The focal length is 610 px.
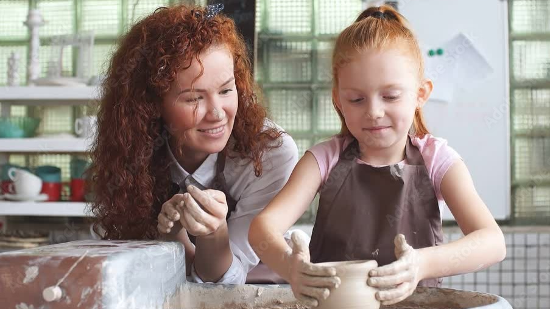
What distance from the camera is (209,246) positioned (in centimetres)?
112

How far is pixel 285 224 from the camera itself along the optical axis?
3.36 ft

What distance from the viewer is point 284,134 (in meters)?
1.41

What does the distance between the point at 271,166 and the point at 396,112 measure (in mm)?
392

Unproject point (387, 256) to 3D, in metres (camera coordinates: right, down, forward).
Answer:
(0.20, 0.18, 1.09)

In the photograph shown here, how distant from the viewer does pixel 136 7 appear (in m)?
3.14

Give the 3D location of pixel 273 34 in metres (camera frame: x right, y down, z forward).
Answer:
(-0.01, -0.60, 3.05)

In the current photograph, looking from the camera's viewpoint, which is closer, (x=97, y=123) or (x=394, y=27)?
(x=394, y=27)

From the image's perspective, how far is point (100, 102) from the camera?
1375mm

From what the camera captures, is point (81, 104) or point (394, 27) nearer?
point (394, 27)

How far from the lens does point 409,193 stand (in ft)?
3.59

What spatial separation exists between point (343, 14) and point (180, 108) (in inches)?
79.0

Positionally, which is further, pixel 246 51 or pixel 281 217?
pixel 246 51

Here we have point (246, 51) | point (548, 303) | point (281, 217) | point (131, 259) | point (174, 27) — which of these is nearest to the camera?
point (131, 259)

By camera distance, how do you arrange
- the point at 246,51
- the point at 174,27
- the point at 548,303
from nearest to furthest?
the point at 174,27 < the point at 246,51 < the point at 548,303

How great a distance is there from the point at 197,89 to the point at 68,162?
221 centimetres

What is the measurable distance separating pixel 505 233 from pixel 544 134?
0.51m

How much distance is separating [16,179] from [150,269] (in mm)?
2228

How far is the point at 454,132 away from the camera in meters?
2.88

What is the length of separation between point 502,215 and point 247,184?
1883 mm

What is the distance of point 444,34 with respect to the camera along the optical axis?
292cm

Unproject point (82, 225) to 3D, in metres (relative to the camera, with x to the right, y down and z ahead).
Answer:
(-0.97, 0.36, 3.07)

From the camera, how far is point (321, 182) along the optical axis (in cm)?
114
